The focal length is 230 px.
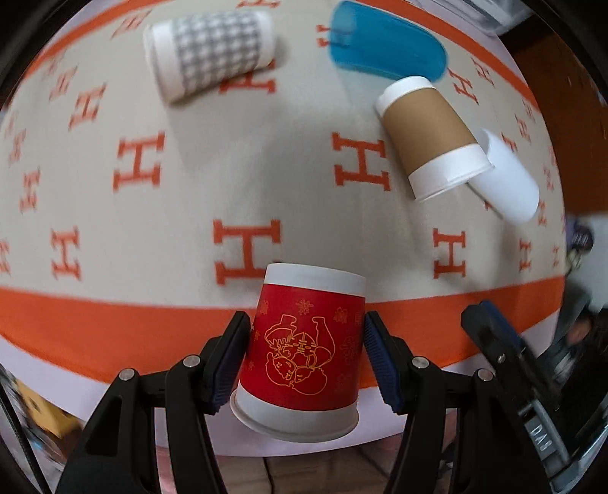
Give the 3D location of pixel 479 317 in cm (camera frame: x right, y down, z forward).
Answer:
(10.3, 3.5, 10.5)

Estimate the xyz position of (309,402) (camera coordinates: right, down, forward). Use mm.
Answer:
(3, 59, 82)

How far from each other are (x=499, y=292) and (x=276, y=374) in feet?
0.87

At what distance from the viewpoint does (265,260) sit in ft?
0.51

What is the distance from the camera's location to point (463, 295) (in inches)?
7.32

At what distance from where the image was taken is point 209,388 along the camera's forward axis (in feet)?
0.22

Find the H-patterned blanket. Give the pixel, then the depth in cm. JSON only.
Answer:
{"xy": [243, 182], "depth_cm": 14.9}

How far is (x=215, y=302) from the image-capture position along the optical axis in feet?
0.49

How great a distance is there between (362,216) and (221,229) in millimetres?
99

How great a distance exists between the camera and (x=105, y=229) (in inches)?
5.15

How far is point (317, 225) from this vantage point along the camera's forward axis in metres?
0.16

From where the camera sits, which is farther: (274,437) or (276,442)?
(276,442)

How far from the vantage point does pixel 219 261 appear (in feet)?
0.49

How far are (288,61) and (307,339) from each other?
0.21 m

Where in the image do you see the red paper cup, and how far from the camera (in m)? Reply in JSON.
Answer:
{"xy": [302, 353], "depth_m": 0.088}

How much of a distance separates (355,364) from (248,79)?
20.9 centimetres

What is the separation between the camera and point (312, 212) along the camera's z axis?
15.8 cm

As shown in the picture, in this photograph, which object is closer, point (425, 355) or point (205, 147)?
point (205, 147)

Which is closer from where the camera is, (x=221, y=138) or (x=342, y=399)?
(x=342, y=399)
